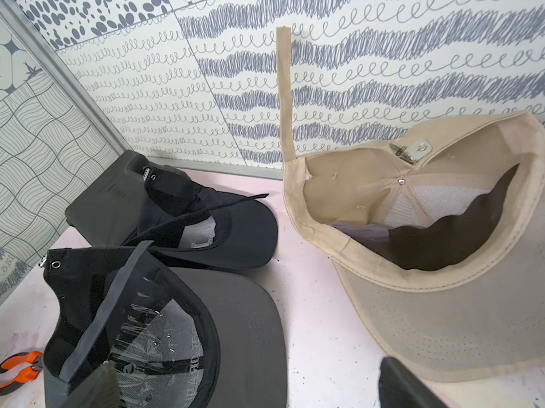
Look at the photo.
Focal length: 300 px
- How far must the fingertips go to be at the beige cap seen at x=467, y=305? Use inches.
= 10.2
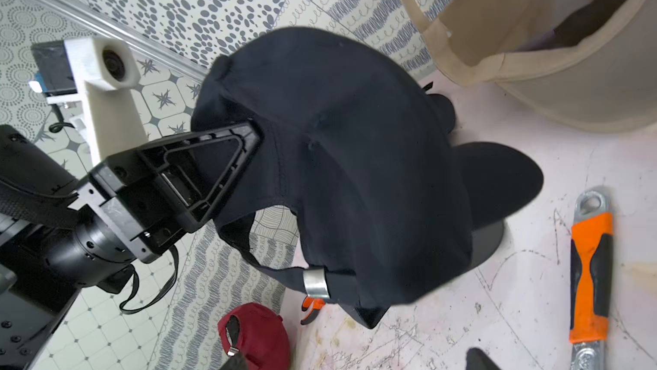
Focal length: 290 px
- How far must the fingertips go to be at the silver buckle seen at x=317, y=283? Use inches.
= 3.4
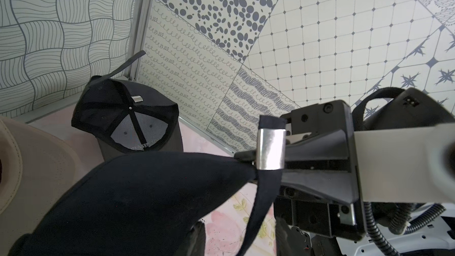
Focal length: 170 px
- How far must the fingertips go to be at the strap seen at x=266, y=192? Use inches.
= 1.0
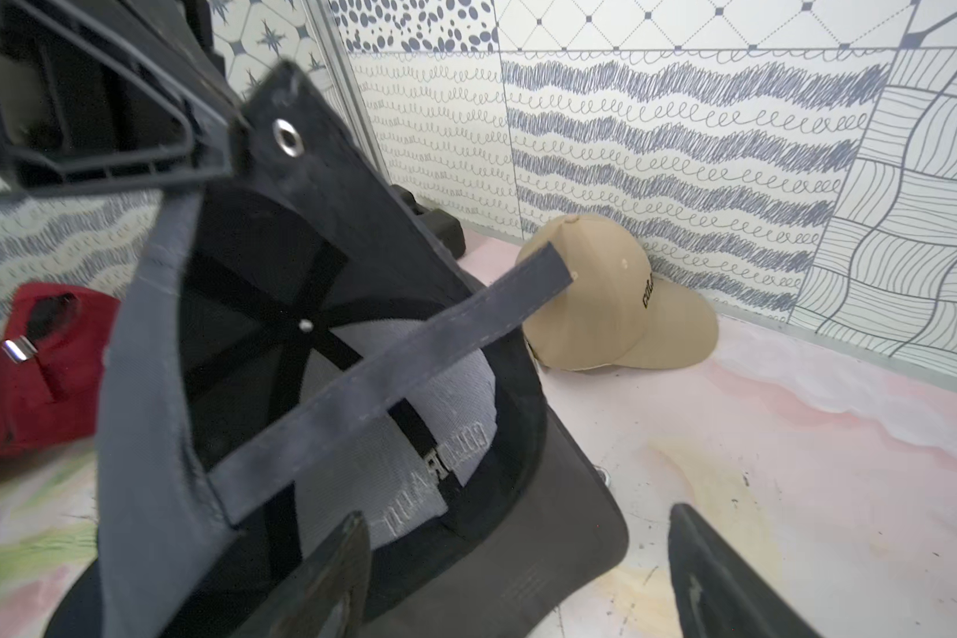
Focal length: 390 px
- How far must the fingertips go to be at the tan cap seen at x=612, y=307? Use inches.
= 13.1
